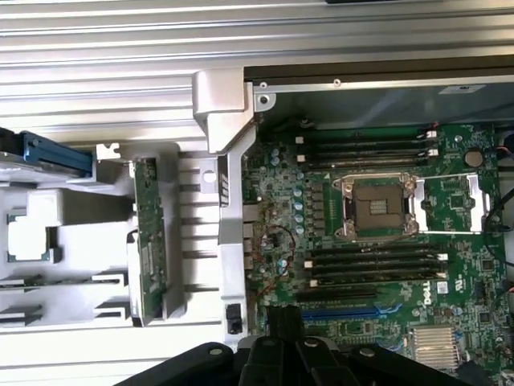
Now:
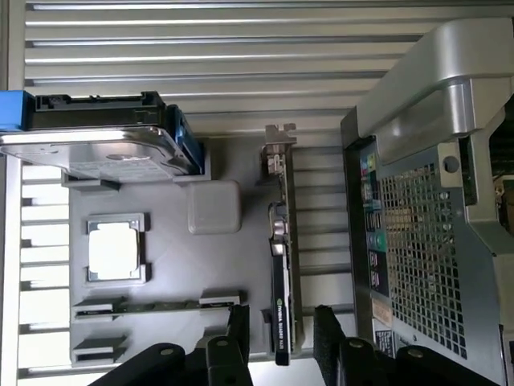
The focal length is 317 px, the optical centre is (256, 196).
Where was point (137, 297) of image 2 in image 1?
[51, 275]
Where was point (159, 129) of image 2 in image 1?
[4, 152]
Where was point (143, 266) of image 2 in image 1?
[52, 250]
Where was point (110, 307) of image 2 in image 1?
[22, 282]
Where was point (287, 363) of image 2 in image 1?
[141, 325]
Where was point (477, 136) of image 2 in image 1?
[232, 154]
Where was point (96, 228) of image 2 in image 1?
[14, 220]
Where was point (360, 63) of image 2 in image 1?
hidden
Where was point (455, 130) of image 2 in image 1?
[210, 151]
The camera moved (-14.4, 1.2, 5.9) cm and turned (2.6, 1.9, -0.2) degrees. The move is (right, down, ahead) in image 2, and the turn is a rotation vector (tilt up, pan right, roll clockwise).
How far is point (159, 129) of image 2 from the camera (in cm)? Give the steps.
Same point in image 1: (4, 152)
Lens distortion: small
Corrected for the turn = (4, 152) rotated by (-2.6, -1.9, 0.2) degrees = (-12, 165)
Shift in x = -12 - 159 = -171 px
Pixels from centre = -12 - 256 = -268 px
Depth = (focal length * move right - pixels from centre * move ahead) / shift = (317 * (-14.4) - (-268) * 5.9) / (-171) = (-4564.8 - (-1581.2)) / (-171) = -2983.6 / (-171) = 17.4 cm
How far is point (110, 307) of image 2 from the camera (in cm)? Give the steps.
Same point in image 1: (22, 282)
Lens distortion: small
Corrected for the turn = (22, 282) rotated by (-2.6, -1.9, 0.2) degrees = (2, 299)
Shift in x = 2 - 110 = -108 px
Pixels from centre = 2 - 256 = -254 px
Depth = (focal length * move right - pixels from centre * move ahead) / shift = (317 * (-14.4) - (-254) * 5.9) / (-108) = (-4564.8 - (-1498.6)) / (-108) = -3066.2 / (-108) = 28.4 cm
